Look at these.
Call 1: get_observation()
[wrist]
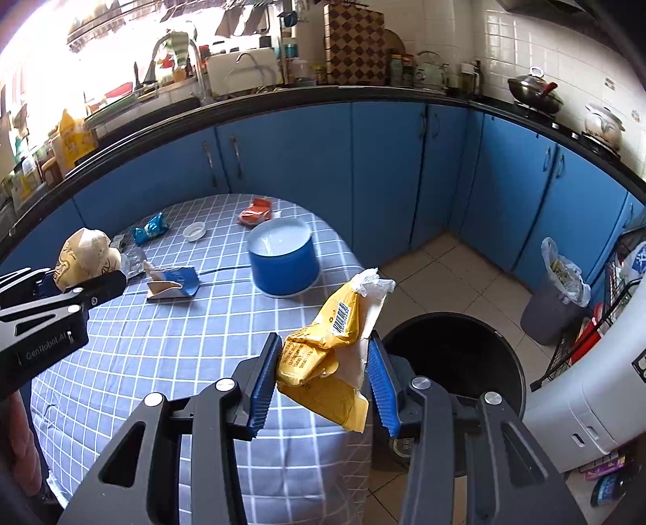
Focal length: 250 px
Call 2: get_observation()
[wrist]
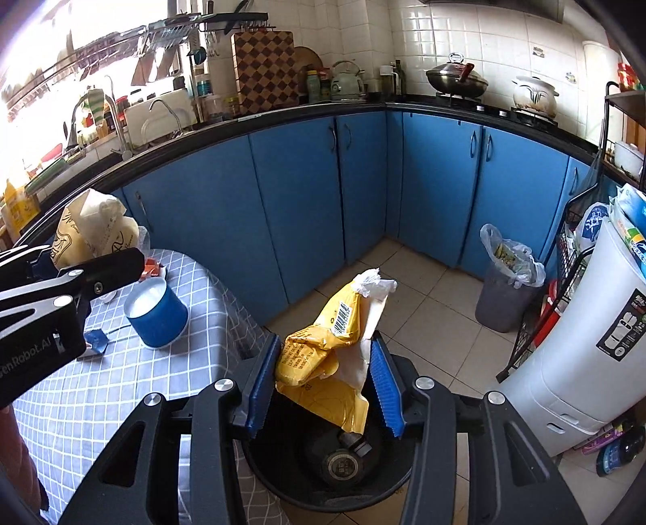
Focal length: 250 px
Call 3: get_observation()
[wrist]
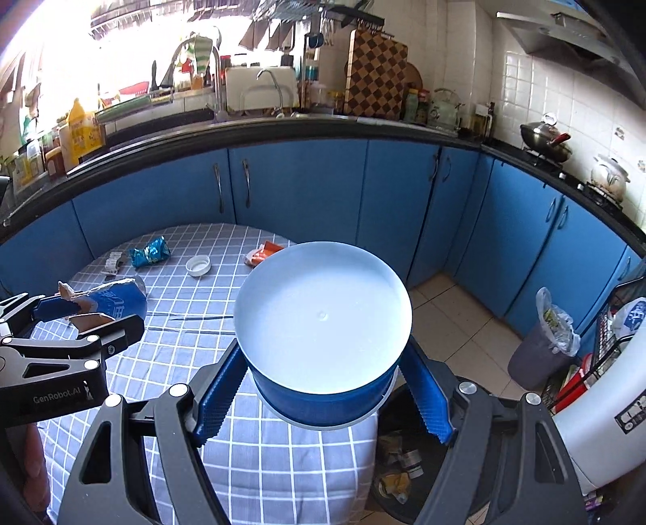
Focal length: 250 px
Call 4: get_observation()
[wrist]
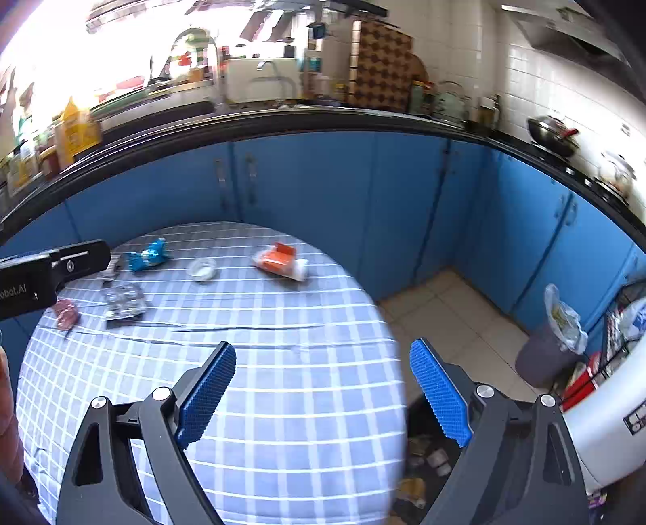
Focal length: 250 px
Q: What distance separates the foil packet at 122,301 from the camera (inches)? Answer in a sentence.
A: In this image, the depth of the foil packet at 122,301 is roughly 10.4 inches.
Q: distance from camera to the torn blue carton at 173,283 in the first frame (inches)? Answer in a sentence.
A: Measured from the camera, the torn blue carton at 173,283 in the first frame is 9.9 inches away.
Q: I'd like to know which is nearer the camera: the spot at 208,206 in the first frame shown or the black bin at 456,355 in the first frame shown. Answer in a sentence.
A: When the spot at 208,206 in the first frame shown and the black bin at 456,355 in the first frame shown are compared by distance to the camera, the closer is the black bin at 456,355 in the first frame shown.
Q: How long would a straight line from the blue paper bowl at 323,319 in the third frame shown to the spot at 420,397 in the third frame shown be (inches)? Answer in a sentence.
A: distance from the blue paper bowl at 323,319 in the third frame shown to the spot at 420,397 in the third frame shown is roughly 2.0 inches
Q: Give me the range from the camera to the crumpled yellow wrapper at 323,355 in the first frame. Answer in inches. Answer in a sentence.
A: Measured from the camera, the crumpled yellow wrapper at 323,355 in the first frame is 4.3 inches away.
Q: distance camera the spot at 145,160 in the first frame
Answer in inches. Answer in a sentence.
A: From the lens, the spot at 145,160 in the first frame is about 15.1 inches away.
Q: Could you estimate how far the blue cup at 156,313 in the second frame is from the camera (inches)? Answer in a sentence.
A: The blue cup at 156,313 in the second frame is at a depth of 8.9 inches.
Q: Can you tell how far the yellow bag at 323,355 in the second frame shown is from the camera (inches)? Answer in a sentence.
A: The yellow bag at 323,355 in the second frame shown lies at roughly 4.3 inches from the camera.
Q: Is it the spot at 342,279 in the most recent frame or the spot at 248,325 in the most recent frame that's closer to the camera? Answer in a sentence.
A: Of the spot at 342,279 in the most recent frame and the spot at 248,325 in the most recent frame, the one in front from the camera's view is the spot at 248,325 in the most recent frame.
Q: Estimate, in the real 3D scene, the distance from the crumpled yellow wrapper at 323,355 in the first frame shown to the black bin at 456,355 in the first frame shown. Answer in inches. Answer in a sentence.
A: The vector from the crumpled yellow wrapper at 323,355 in the first frame shown to the black bin at 456,355 in the first frame shown has a length of 13.3 inches.
